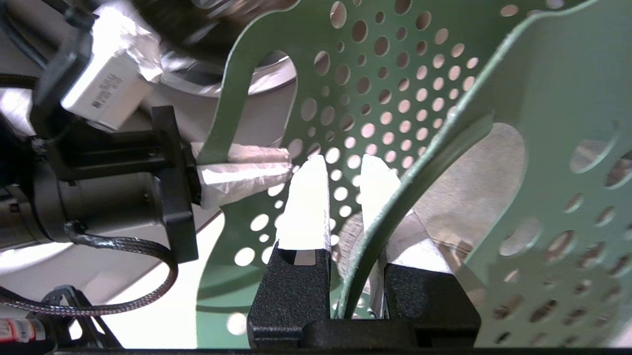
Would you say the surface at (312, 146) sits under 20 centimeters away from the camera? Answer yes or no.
No

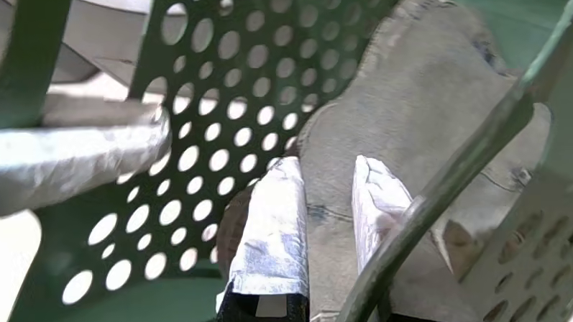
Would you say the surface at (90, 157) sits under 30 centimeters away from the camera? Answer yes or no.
Yes

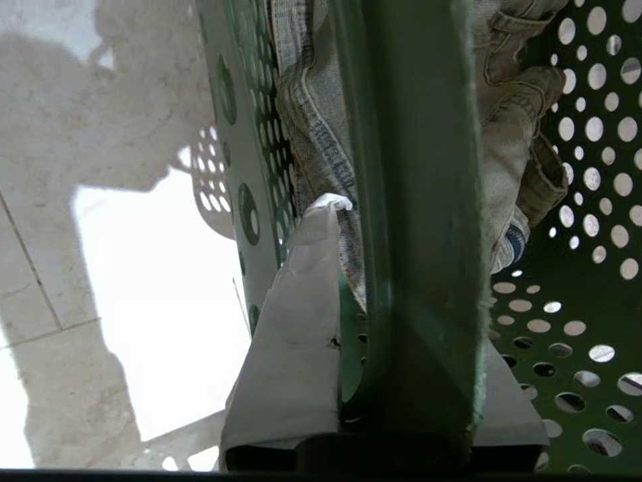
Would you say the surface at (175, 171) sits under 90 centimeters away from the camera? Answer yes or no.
Yes

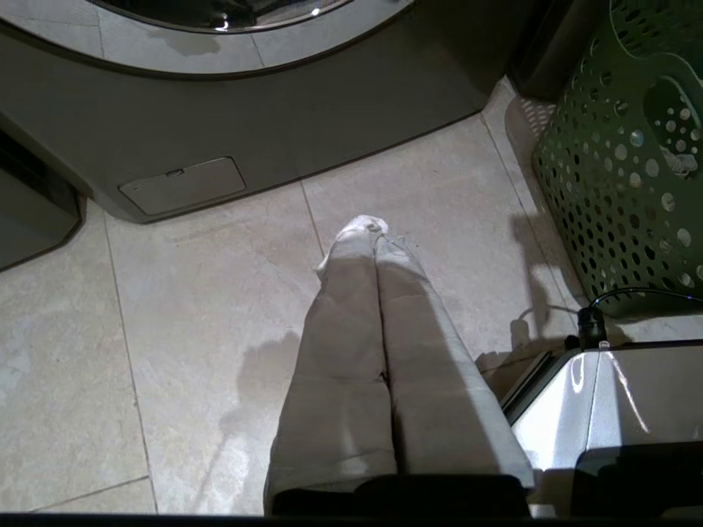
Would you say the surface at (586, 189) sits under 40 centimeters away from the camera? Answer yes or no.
No

